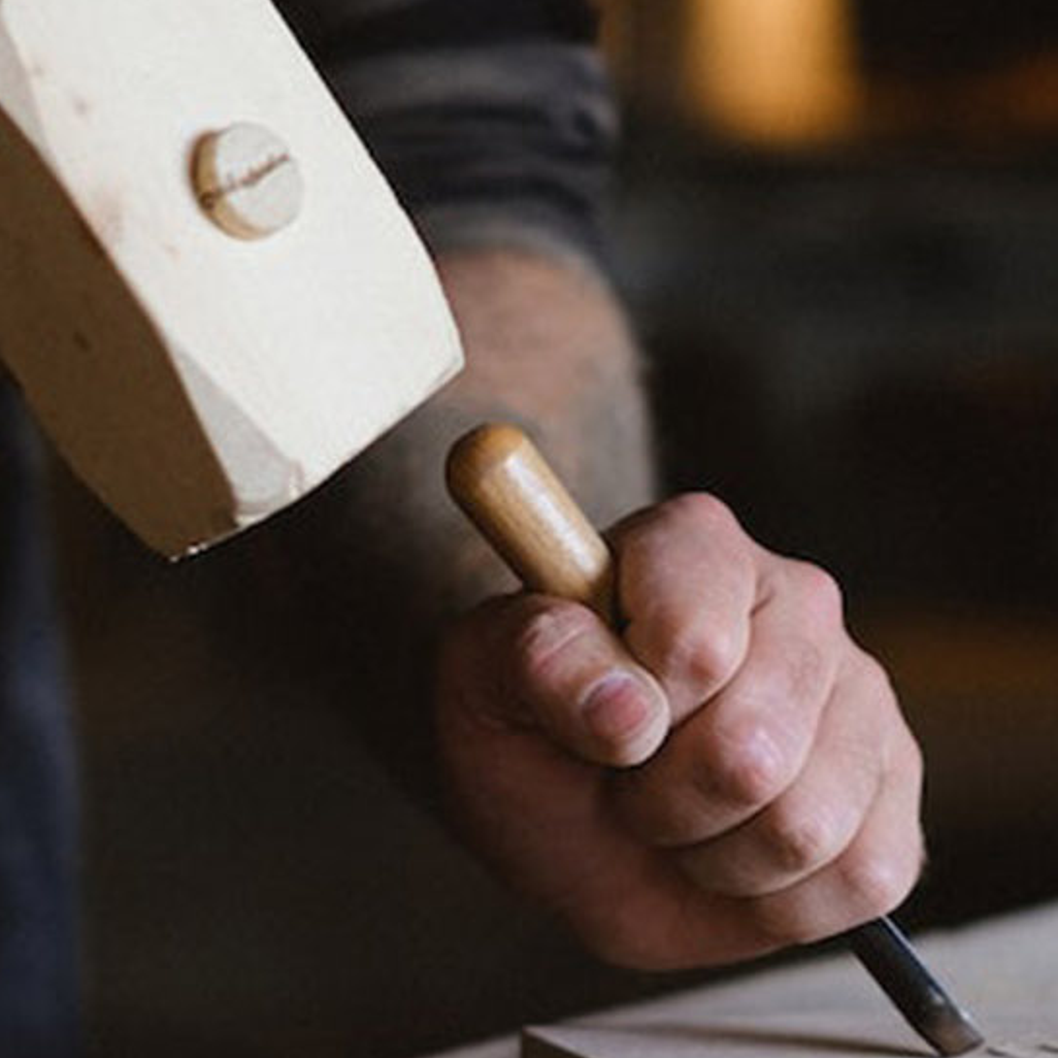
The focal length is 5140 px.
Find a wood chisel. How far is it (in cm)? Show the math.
Position in the image: (587, 573)
Edge pixels: (464, 439), (965, 1051)
Size in the image = √((965 - 464)² + (1051 - 439)²) = 791 px
Physical size ≈ 18.9 cm
Depth = focal length × physical size / size in the image = 5140 × 18.9 / 791 = 122.8 cm
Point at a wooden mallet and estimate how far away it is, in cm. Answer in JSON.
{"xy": [144, 233], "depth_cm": 108.0}
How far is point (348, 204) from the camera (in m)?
1.124
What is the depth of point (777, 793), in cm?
124.6
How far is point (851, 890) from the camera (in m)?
1.283
